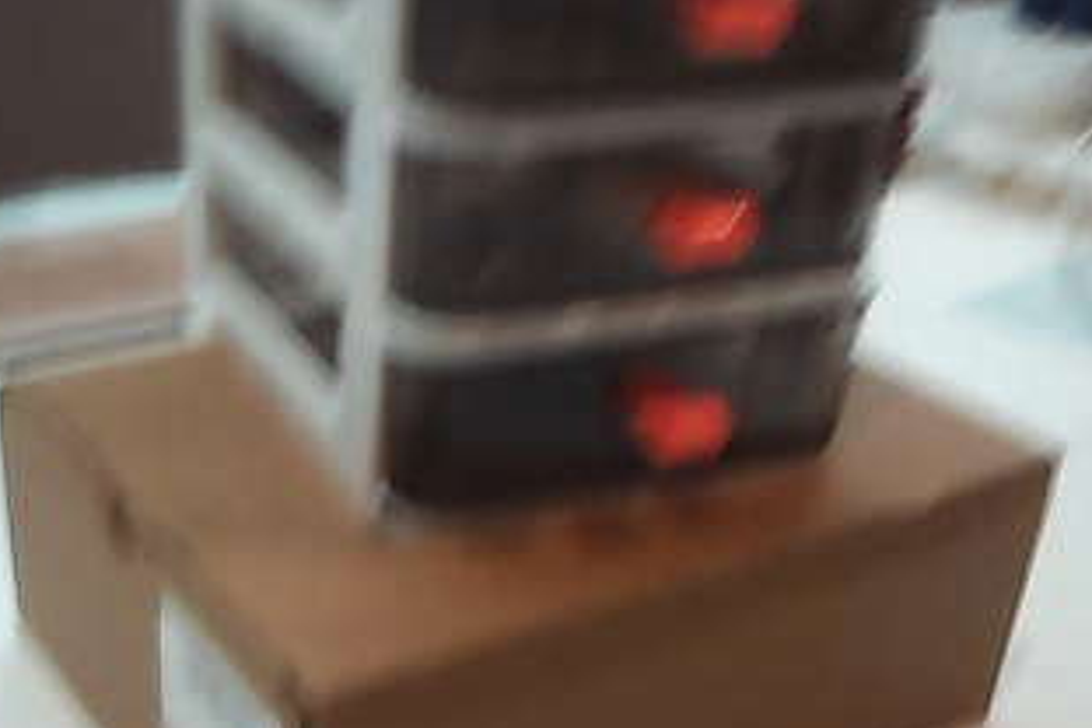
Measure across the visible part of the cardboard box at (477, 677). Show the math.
True span: about 26.6 cm
Opposite edges: (53, 659), (983, 699)
Span in the image = sqrt((983 - 53)^2 + (699 - 659)^2) = 931 px
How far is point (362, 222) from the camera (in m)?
0.354
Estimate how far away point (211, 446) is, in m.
0.402
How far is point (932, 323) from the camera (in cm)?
71.3
